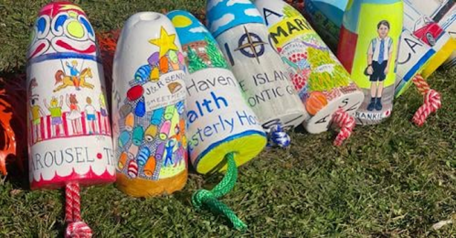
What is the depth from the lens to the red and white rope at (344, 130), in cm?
316.0
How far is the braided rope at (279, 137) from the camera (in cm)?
303.3
